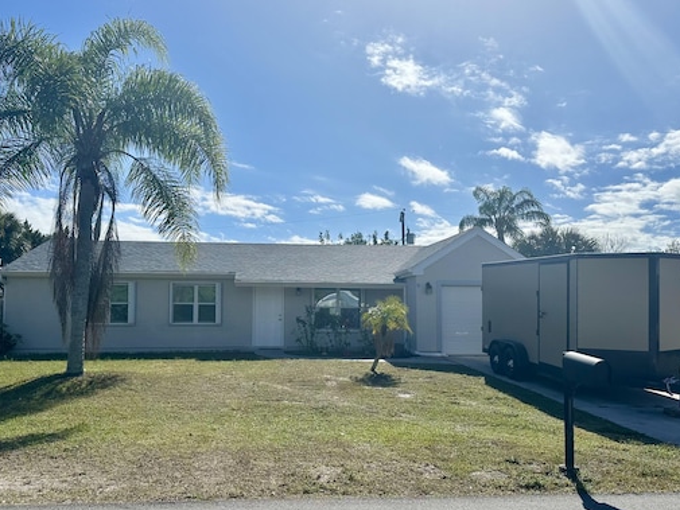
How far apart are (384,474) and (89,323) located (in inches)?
347

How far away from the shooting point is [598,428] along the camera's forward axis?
8340mm

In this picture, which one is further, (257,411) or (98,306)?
(98,306)

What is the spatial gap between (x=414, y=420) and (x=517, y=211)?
25.0 meters

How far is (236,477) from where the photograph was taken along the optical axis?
18.0ft

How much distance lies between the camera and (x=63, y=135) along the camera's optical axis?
10883 millimetres

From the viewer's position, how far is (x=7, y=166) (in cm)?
1066

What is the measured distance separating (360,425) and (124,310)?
40.4 feet

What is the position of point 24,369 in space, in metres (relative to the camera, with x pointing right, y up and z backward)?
(-7.61, -2.77, -12.97)

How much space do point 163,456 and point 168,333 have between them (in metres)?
12.5

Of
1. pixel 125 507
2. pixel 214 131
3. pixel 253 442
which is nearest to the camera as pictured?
pixel 125 507

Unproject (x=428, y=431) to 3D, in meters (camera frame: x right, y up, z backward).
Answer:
(1.22, -2.45, -7.74)

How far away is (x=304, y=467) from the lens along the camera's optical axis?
586 cm

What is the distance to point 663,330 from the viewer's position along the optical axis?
10367mm

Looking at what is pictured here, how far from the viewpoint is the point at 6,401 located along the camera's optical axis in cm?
925

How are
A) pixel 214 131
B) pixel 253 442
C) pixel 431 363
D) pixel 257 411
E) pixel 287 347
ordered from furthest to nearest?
pixel 287 347
pixel 431 363
pixel 214 131
pixel 257 411
pixel 253 442

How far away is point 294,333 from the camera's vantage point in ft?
62.0

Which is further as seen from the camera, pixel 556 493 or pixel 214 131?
pixel 214 131

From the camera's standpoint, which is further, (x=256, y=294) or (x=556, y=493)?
(x=256, y=294)

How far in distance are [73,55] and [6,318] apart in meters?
9.89

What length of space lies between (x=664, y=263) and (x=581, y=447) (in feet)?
16.5

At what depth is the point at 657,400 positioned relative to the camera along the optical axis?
1098 cm

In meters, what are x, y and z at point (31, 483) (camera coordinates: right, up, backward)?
(-2.98, -2.21, -5.16)
